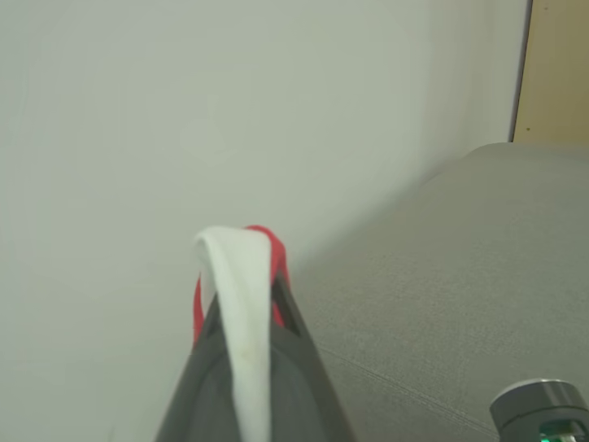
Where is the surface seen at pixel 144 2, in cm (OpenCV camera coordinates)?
(-17.5, -25.7, 45.1)

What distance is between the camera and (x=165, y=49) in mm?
486

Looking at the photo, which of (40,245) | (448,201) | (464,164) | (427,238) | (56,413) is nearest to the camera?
(40,245)

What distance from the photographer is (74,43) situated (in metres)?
0.404

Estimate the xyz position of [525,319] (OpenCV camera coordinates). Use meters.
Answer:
(0.267, 0.114, 0.480)

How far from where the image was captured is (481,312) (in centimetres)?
49.7

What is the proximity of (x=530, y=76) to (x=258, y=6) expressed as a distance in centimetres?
114.5

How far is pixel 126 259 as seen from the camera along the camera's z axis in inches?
20.17

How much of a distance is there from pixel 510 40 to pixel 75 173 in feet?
4.985

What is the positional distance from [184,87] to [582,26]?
51.33 inches

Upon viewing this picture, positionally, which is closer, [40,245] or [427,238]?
[40,245]

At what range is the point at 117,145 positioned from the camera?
0.469m

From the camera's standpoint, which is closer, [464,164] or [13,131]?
[13,131]

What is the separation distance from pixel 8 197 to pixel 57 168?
5.9cm

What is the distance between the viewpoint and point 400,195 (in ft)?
3.585

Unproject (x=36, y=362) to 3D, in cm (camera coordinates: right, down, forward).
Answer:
(-30.7, 17.0, 44.7)

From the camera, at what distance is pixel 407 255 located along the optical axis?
24.88 inches

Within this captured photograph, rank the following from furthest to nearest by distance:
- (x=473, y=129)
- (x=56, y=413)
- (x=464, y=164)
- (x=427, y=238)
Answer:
(x=473, y=129)
(x=464, y=164)
(x=427, y=238)
(x=56, y=413)

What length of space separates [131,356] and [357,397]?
316 mm

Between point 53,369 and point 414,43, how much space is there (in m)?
0.958

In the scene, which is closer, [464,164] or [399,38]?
[399,38]

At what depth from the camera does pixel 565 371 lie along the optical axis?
413 mm

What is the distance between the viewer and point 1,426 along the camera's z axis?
42.8 cm
